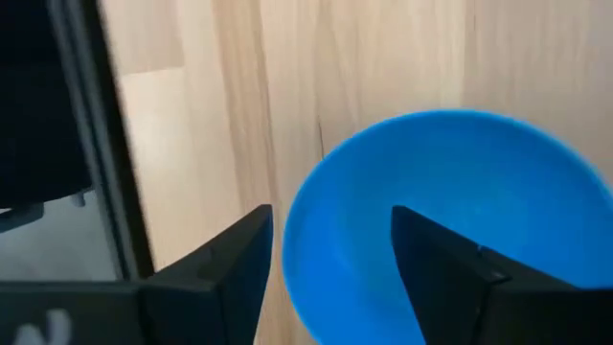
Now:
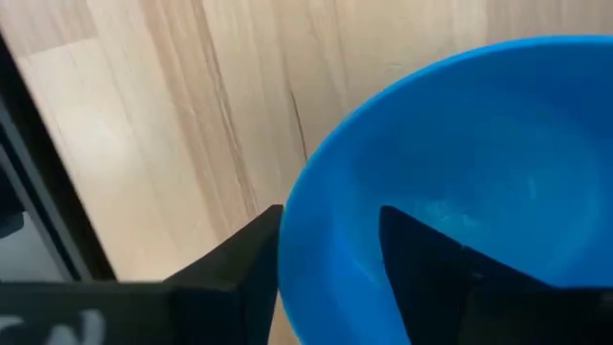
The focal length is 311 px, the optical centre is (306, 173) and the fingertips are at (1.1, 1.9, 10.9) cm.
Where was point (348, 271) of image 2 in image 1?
[337, 262]
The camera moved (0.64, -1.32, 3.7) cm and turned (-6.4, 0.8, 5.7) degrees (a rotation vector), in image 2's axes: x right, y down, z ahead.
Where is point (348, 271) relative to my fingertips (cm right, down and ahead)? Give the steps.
Same point in image 1: (337, 262)
Lens distortion: small
Corrected for the turn = (337, 262) rotated by (6.4, -0.8, -5.7) degrees = (339, 222)
Parallax in y = 222 - 271 = -49 px
Pixels from centre = 222 - 173 = 49 px
Depth = (focal length * move down - pixels from centre * move ahead) / parallax = (311 * (-1.32) - 49 * 3.7) / (-49) = (-410.52 - 181.3) / (-49) = -591.82 / (-49) = 12.1 cm
Right of the camera = (x - centre x) * depth / focal length = (348 - 306) * 12.1 / 311 = 1.6 cm
Down from the camera = (y - centre y) * depth / focal length = (271 - 173) * 12.1 / 311 = 3.8 cm
From the fingertips = (right, down, depth) - fingertips = (1.6, 3.8, 12.1) - (1.1, 1.9, 10.9) = (0.5, 1.9, 1.2) cm
Between the fingers? no
